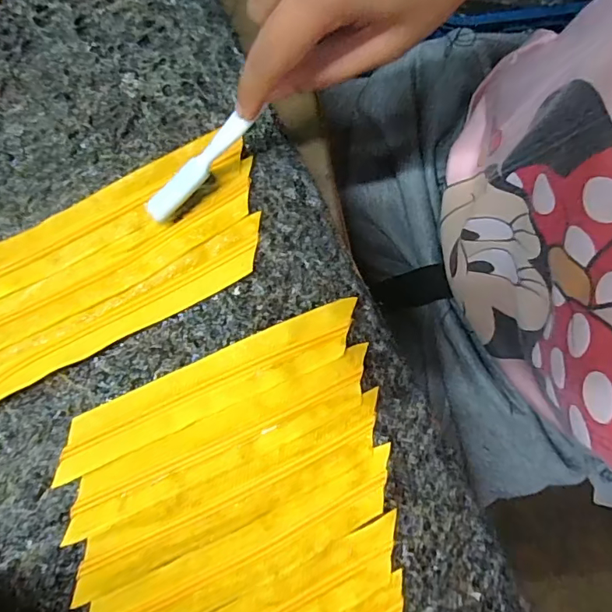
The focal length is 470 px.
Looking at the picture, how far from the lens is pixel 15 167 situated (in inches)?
10.63

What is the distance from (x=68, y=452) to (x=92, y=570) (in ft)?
0.20

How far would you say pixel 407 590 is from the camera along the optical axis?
259 millimetres

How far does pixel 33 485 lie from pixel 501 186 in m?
0.32

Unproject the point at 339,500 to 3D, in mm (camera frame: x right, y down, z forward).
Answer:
(17, 100, 257)

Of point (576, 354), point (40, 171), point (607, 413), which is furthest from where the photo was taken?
point (40, 171)

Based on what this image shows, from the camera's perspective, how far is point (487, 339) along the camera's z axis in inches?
14.97

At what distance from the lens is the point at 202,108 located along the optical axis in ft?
0.91

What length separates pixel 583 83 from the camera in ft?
0.69

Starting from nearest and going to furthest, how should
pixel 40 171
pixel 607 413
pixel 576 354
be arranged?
pixel 607 413
pixel 576 354
pixel 40 171

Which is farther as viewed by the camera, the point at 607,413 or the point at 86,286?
the point at 86,286

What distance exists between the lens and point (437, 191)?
421 millimetres

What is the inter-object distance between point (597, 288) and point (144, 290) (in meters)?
0.23

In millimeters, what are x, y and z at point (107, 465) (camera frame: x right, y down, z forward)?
(-103, 82, 253)

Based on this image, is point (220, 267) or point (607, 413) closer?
point (607, 413)

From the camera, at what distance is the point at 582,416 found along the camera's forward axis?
0.24m

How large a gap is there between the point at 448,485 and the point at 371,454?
4.6cm

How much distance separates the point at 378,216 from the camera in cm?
45.9

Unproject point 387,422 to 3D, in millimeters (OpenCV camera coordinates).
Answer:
(44, 62, 265)

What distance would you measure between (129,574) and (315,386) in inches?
5.23

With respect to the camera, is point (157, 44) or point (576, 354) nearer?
point (576, 354)

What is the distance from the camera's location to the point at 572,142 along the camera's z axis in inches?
8.63
